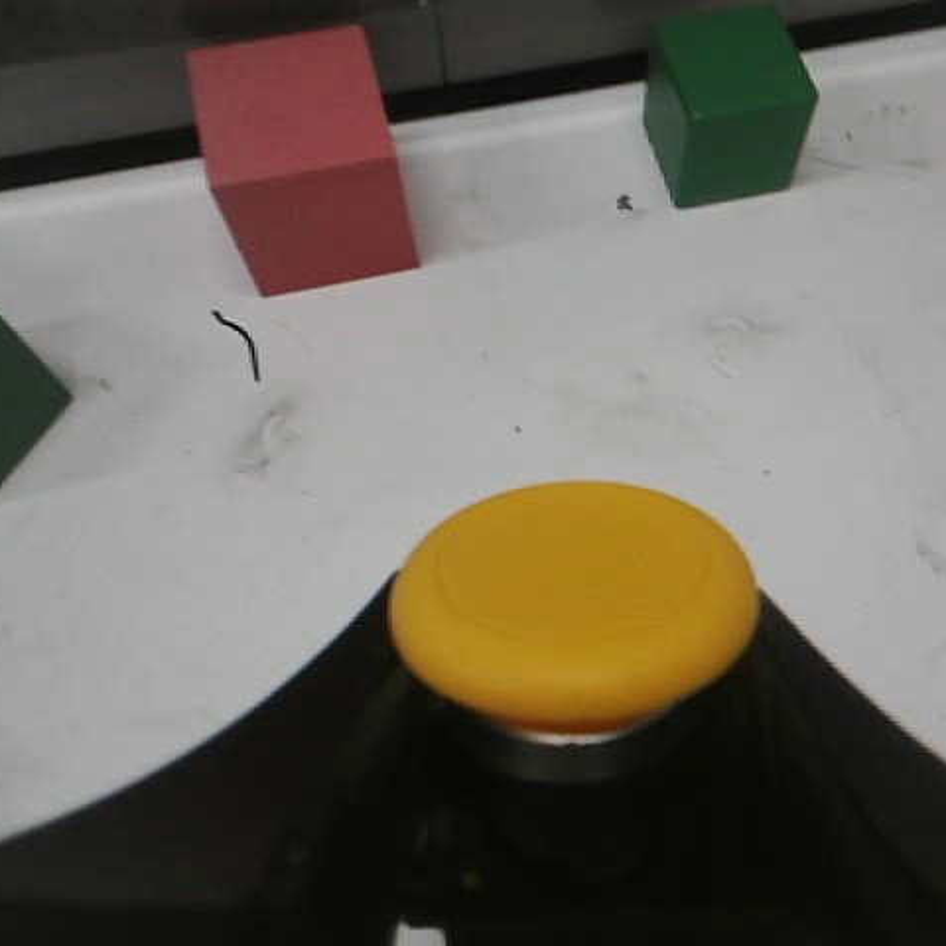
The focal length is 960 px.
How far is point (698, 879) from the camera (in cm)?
10.1
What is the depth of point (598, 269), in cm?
36.9
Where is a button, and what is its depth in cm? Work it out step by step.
Location: (560, 606)
Edge pixels: (391, 607), (757, 607)
Span in the image = 757 − 391 = 366 px
Real span ≈ 3.7 cm
Depth = focal length × real span ÷ span in the image = 960 × 3.7 ÷ 366 = 9.7 cm
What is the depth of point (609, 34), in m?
0.40
